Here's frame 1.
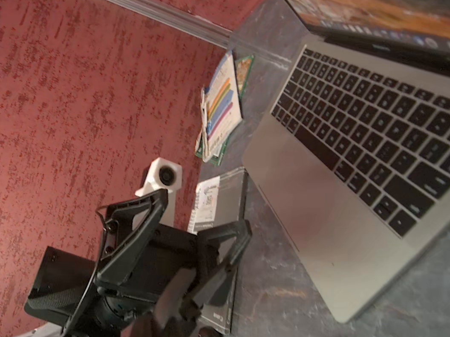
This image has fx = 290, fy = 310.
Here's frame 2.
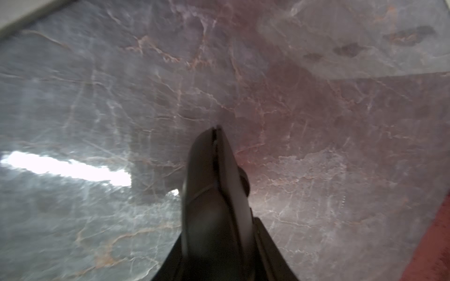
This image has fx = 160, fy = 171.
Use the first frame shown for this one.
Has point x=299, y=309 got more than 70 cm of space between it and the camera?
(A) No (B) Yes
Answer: A
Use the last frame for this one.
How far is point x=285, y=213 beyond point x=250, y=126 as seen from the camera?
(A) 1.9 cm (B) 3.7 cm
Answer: B
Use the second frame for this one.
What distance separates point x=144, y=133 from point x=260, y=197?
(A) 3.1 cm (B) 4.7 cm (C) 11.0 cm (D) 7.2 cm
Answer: C
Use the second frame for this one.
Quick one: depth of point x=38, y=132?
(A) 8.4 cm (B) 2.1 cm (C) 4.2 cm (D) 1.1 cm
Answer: A
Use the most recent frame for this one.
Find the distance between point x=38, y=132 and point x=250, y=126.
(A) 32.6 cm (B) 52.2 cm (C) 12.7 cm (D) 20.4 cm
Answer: C
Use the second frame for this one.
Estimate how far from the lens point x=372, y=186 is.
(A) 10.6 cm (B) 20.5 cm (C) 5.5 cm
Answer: B
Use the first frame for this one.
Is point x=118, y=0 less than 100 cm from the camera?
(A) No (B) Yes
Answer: B
